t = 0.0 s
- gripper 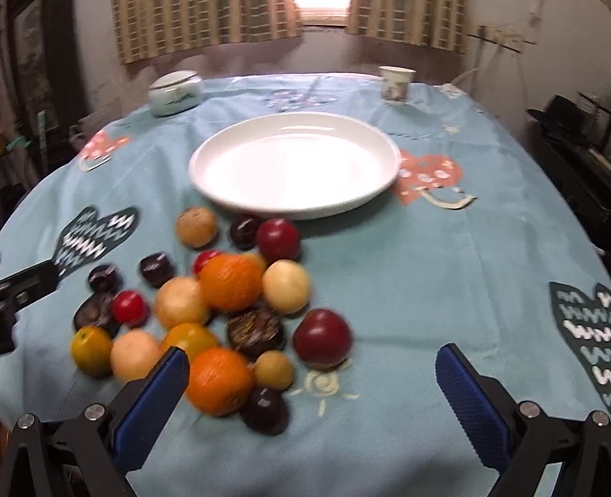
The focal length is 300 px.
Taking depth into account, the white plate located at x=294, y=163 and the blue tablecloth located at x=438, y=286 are 9 inches apart.
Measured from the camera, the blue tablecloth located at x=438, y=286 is 9 inches away.
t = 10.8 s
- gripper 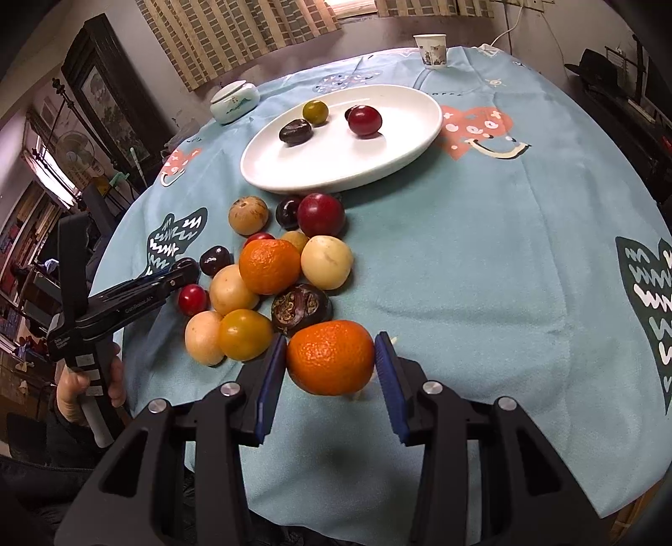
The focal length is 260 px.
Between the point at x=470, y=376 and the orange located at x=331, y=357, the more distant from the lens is the point at x=470, y=376.
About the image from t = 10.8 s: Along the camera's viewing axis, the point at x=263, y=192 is 12 inches out.
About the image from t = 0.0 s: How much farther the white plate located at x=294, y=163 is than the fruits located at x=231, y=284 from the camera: 7 inches.
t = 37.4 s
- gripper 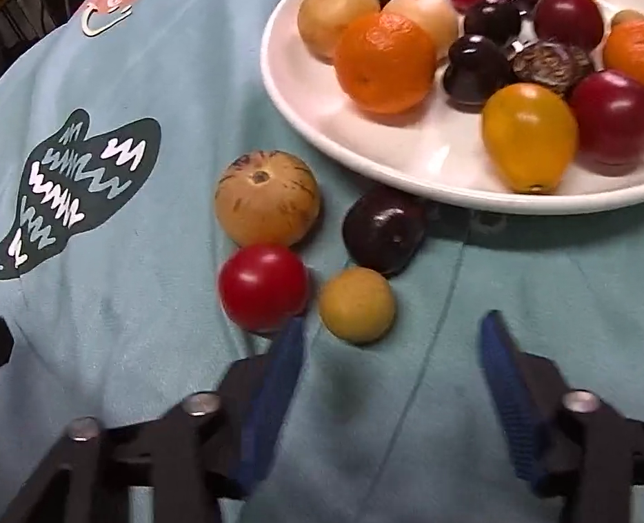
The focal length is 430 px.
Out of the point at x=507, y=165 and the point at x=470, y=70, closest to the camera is the point at x=507, y=165.
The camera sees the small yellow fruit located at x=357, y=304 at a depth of 5 inches.
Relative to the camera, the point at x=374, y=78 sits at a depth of 6 inches.
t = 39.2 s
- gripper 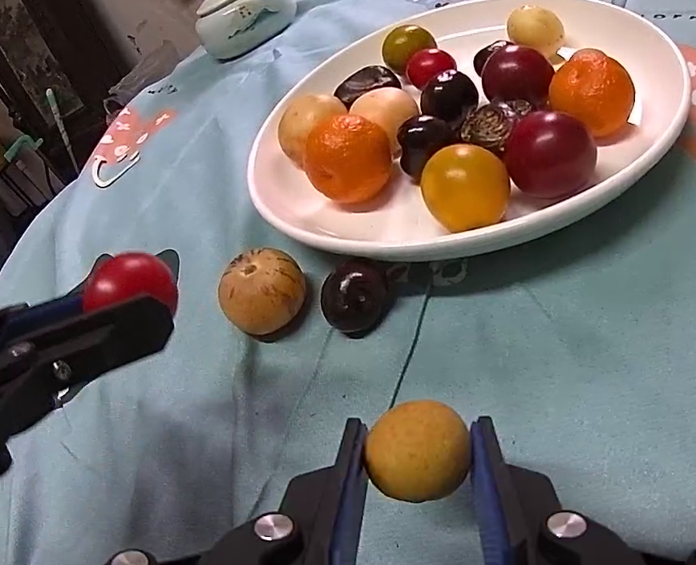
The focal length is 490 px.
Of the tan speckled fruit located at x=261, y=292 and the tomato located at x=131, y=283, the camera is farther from the tan speckled fruit.
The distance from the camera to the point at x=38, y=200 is 95 inches.
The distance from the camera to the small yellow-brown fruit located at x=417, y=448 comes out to 4 inches.
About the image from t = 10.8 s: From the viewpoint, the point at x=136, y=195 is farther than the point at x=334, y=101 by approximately 49 inches.
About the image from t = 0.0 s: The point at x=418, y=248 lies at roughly 11 inches from the camera.
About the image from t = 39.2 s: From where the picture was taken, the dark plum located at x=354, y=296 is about 8 inches away.
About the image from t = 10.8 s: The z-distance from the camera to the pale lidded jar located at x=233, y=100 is 20 inches.
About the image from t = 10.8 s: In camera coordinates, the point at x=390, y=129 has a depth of 11 inches.
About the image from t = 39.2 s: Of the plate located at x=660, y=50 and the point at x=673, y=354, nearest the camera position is the point at x=673, y=354.
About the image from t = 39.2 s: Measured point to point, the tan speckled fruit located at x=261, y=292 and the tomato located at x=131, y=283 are 3 inches apart.
